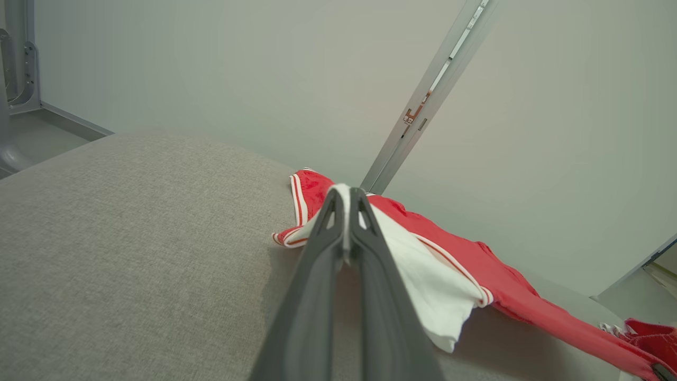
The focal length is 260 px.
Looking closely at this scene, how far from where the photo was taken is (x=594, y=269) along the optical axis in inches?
34.02

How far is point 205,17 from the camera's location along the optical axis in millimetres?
594

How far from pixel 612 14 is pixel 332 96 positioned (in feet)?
2.13

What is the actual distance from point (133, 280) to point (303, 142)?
56.8 centimetres

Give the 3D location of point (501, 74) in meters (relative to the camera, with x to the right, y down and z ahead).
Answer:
(0.386, -0.252, 0.608)

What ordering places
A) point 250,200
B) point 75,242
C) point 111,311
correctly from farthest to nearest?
1. point 250,200
2. point 75,242
3. point 111,311

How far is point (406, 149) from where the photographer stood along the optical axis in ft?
2.33

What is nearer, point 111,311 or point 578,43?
point 111,311

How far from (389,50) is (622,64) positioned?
0.56m

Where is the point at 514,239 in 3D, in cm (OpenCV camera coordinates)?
(56.4, 19.5, 81.9)

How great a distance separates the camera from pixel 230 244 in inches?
9.65

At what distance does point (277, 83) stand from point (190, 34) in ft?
0.77

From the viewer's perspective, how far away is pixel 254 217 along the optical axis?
28.8 cm

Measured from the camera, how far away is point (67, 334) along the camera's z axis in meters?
0.14

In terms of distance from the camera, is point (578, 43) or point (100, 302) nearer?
point (100, 302)

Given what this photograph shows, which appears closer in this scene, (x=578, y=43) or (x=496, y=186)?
(x=578, y=43)

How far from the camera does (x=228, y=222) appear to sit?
0.27 metres

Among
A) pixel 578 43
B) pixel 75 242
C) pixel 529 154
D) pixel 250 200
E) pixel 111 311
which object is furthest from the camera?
pixel 529 154

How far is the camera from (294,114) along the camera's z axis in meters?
0.69

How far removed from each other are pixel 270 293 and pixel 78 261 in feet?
0.47

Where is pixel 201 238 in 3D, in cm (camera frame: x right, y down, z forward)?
(-12.9, 5.5, 23.7)

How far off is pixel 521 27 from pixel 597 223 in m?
0.67

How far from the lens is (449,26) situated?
1.857 ft
